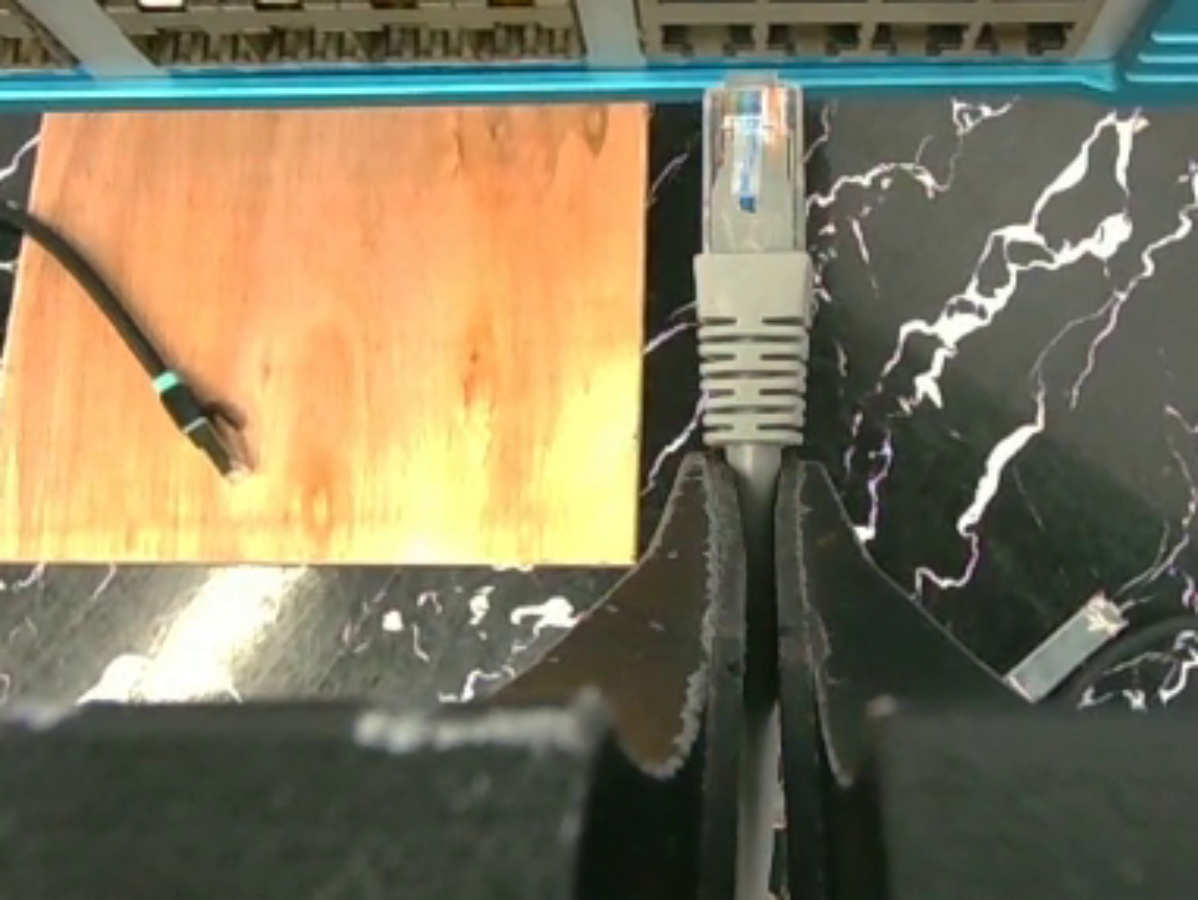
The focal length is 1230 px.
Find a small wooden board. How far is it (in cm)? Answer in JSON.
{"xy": [399, 283], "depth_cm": 43.9}
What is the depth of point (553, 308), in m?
0.441
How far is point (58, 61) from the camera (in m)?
0.161
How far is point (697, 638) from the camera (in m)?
0.093
